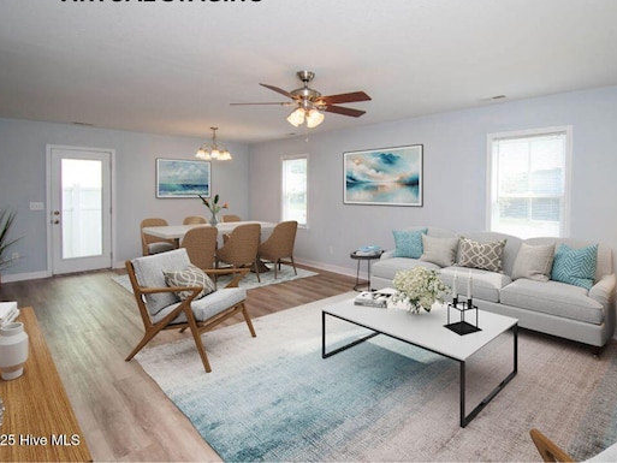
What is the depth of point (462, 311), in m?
2.659
